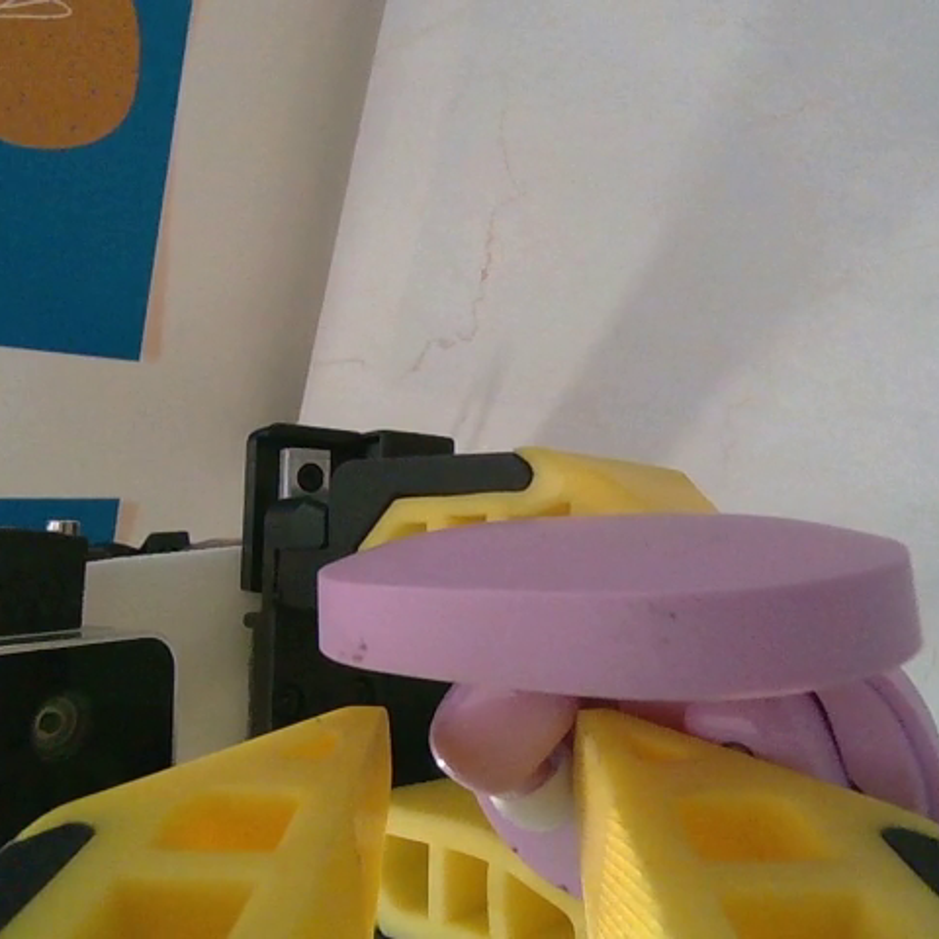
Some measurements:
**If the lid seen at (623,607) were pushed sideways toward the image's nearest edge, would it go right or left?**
right

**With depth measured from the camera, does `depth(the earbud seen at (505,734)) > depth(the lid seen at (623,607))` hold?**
yes

